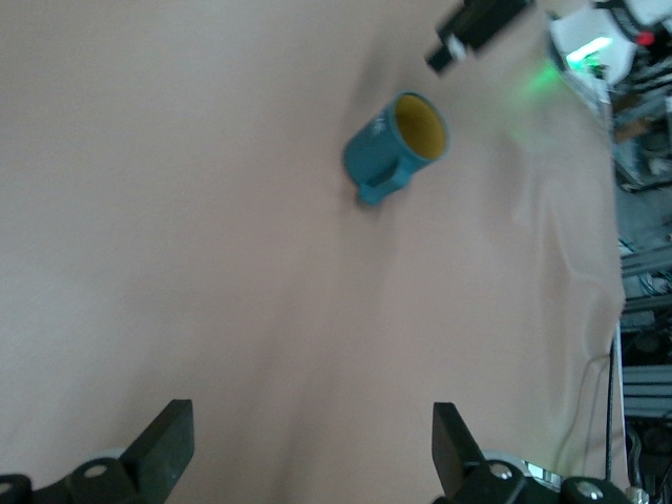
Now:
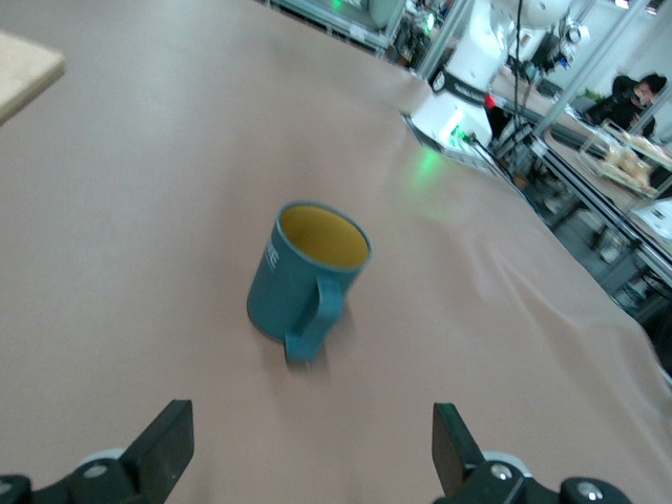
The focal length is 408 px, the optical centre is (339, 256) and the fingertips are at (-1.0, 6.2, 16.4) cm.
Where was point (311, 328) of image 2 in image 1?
[381, 186]
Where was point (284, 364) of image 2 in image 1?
[352, 199]
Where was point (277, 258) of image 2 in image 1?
[378, 129]
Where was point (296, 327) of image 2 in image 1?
[371, 181]
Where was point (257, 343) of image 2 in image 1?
[340, 179]
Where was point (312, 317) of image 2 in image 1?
[385, 179]
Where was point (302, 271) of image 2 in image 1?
[392, 146]
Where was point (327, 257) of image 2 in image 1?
[413, 144]
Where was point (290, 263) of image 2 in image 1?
[386, 137]
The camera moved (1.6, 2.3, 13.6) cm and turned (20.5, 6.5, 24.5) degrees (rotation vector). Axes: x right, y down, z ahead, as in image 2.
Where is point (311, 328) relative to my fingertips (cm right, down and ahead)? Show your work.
Same point in image 1: (381, 186)
Lens distortion: small, but the shift is too small to rely on once the turn is undone
Depth ≈ 30.0 cm
Right of the camera = (x - centre x) × depth / focal length = (311 - 339) × 30.0 / 408 = -2.1 cm
Down from the camera = (y - centre y) × depth / focal length = (328 - 256) × 30.0 / 408 = 5.3 cm
Offset = (right, down, depth) - fingertips = (-2.1, 5.3, 30.0) - (-1.0, 6.2, 16.4) = (-1.1, -0.9, 13.6) cm
Would the fingertips close on that exact spot? no
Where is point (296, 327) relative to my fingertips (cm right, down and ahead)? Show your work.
Same point in image 1: (371, 181)
Lens distortion: small
Corrected for the turn = (371, 181) rotated by (-20.5, -6.5, -24.5) degrees = (323, 328)
Shift in x = 323 - 296 = 27 px
Pixels from centre = 323 - 339 = -16 px
Depth = (focal length × move right - pixels from centre × move ahead) / shift = (408 × 1.6 - (-16) × 13.6) / 27 = (652.8 - (-217.6)) / 27 = 870.4 / 27 = 32.2 cm
Right of the camera = (x - centre x) × depth / focal length = (296 - 339) × 32.2 / 408 = -3.4 cm
Down from the camera = (y - centre y) × depth / focal length = (327 - 256) × 32.2 / 408 = 5.6 cm
Offset = (right, down, depth) - fingertips = (-3.4, 5.6, 32.2) - (-1.0, 6.2, 16.4) = (-2.4, -0.6, 15.8) cm
Would the fingertips close on that exact spot? no
